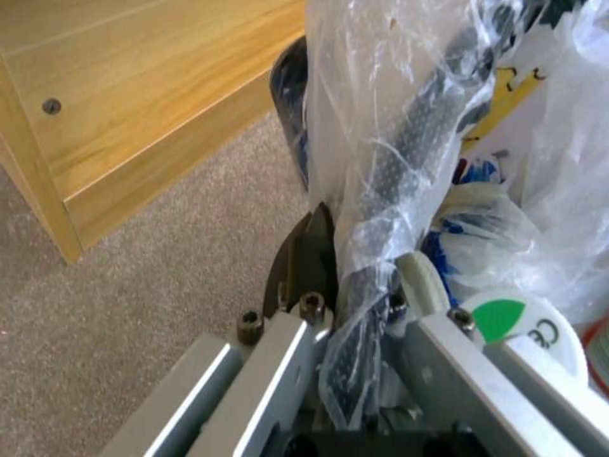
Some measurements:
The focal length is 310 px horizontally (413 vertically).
the surface at [112, 221] distance from lens: 34 cm
the surface at [209, 102] distance from lens: 36 cm
the surface at [90, 174] distance from lens: 28 cm
the surface at [479, 373] distance from lens: 7 cm
the surface at [55, 183] distance from lens: 27 cm
the surface at [318, 381] distance from lens: 10 cm
